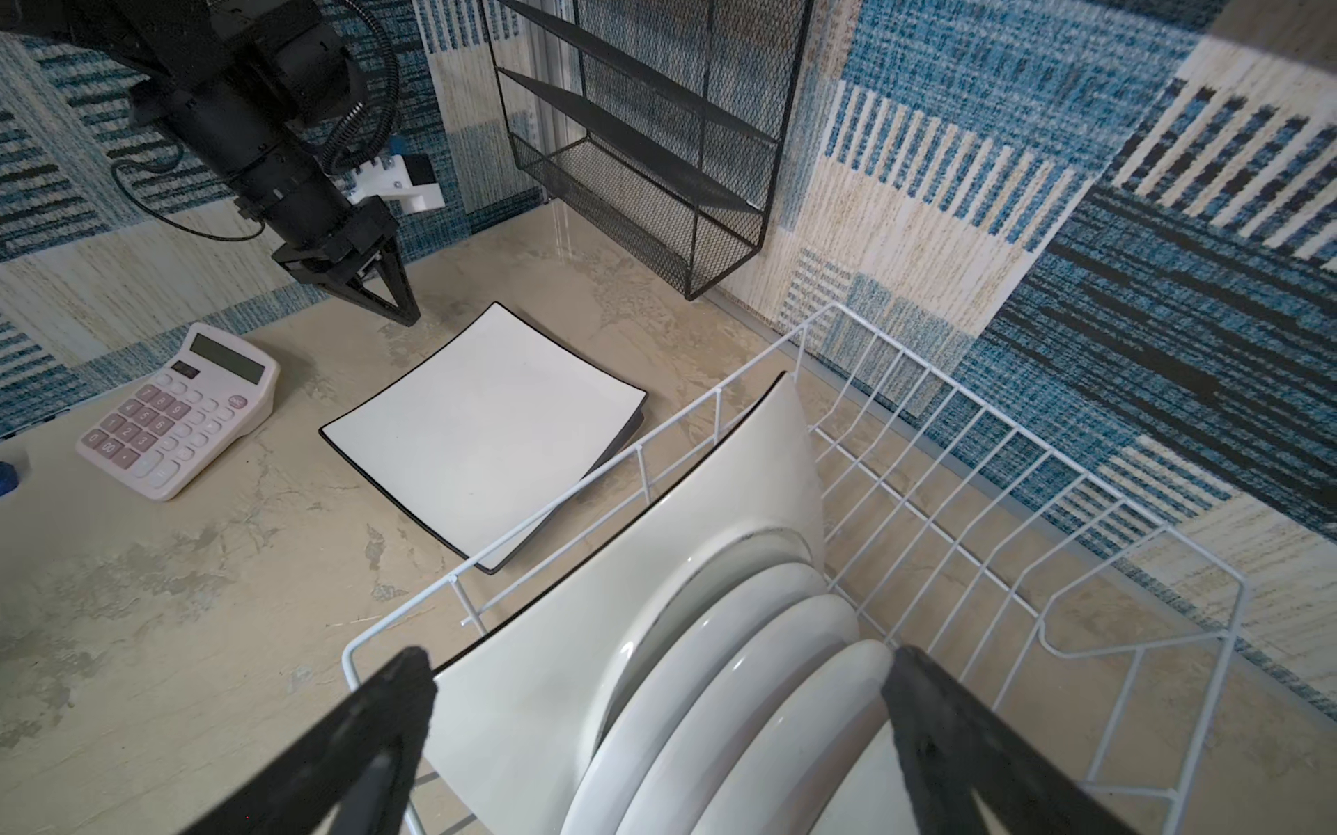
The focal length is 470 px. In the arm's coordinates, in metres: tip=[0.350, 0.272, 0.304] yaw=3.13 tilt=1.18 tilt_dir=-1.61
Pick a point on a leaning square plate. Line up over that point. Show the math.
Leaning square plate: at (579, 651)
Where the gripper would land: (637, 758)
Error right in the picture ≈ -0.023 m
Error up in the picture ≈ 0.029 m
Picture right, in the arm's axes = (cos(yaw), sin(yaw)) = (cos(3.13), sin(3.13)) = (-1.000, 0.012)
Picture up, in the arm's axes = (-sin(yaw), cos(yaw)) = (-0.012, -1.000)
Move = error right · picture right + error up · picture up = -0.023 · (-1.000, 0.012) + 0.029 · (-0.012, -1.000) = (0.023, -0.029) m
Target = tip + move = (0.350, 0.272) + (0.023, -0.029) = (0.373, 0.243) m
Distance to move = √(0.023² + (-0.029)²) = 0.037 m
Lined up already (within 0.02 m)? 0.037 ≥ 0.02, so no
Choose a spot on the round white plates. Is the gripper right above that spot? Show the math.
Round white plates: at (739, 687)
Where the gripper would land: (637, 758)
Error right in the picture ≈ 0.041 m
Error up in the picture ≈ 0.021 m
Picture right, in the arm's axes = (cos(yaw), sin(yaw)) = (cos(3.13), sin(3.13)) = (-1.000, 0.012)
Picture up, in the arm's axes = (-sin(yaw), cos(yaw)) = (-0.012, -1.000)
Move = error right · picture right + error up · picture up = 0.041 · (-1.000, 0.012) + 0.021 · (-0.012, -1.000) = (-0.041, -0.021) m
Target = tip + move = (0.350, 0.272) + (-0.041, -0.021) = (0.309, 0.251) m
Distance to move = √((-0.041)² + (-0.021)²) = 0.046 m
Lined up (within 0.02 m)? 0.046 ≥ 0.02, so no
